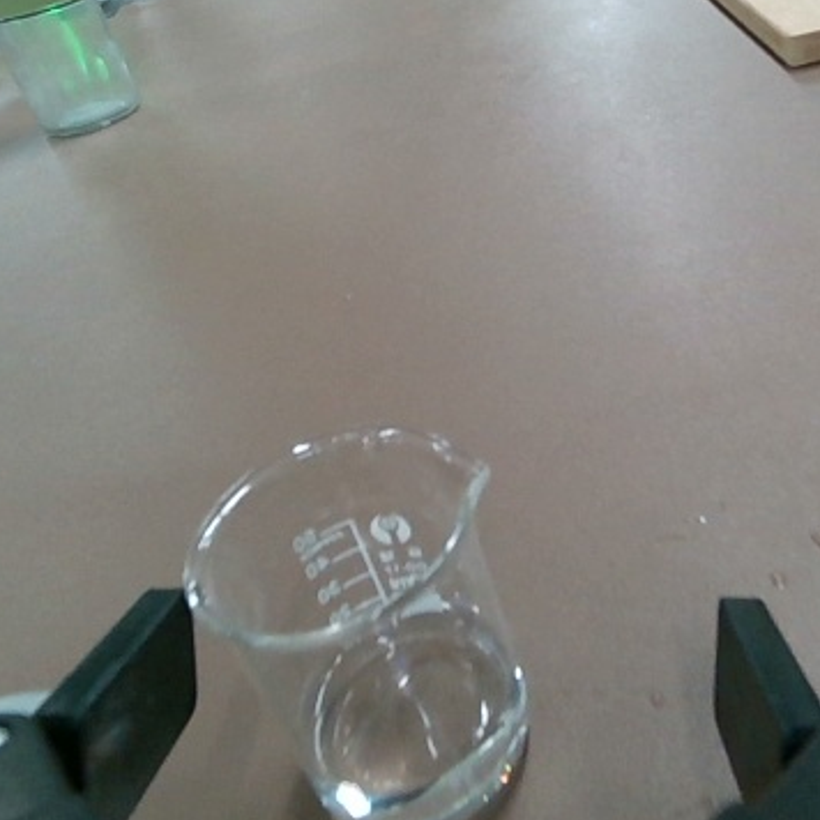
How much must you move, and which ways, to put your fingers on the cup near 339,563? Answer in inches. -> left 1.0, up 0.0 and forward 0.8
